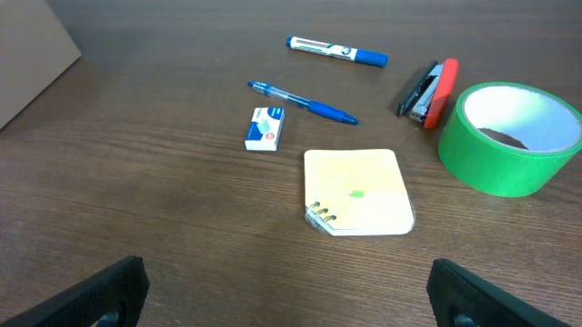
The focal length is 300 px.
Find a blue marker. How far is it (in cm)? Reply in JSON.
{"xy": [336, 51], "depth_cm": 38.5}
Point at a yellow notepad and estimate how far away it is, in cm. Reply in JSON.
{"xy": [359, 192], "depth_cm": 23.9}
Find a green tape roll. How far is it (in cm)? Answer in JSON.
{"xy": [508, 136], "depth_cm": 28.2}
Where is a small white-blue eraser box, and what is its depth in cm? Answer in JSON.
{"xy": [265, 128], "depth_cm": 29.4}
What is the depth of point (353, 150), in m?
0.287
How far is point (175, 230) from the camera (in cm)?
24.5
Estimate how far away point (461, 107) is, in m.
0.242
